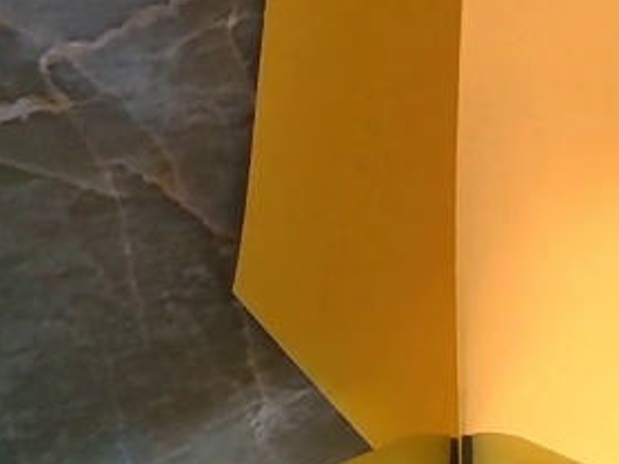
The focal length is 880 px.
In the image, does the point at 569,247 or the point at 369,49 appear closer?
the point at 369,49

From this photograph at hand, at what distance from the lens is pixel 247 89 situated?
94 mm

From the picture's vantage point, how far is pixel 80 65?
3.33 inches

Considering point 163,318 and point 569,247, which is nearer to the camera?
point 163,318

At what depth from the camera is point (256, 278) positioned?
100 mm

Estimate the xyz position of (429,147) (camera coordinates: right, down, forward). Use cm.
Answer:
(1.2, -0.9, 8.7)

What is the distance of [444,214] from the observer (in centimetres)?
8.9

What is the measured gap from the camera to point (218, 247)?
0.325 feet

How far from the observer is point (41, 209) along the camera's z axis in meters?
0.088

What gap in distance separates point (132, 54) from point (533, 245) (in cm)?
5.8

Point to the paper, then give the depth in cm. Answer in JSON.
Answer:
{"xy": [615, 21], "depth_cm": 11.0}

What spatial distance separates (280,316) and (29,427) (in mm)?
27

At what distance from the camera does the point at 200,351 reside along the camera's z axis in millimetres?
103

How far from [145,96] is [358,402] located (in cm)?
4.1

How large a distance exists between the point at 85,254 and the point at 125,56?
0.020 meters

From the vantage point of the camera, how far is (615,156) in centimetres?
11.9

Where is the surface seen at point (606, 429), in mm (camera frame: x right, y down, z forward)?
(49, 33, 141)
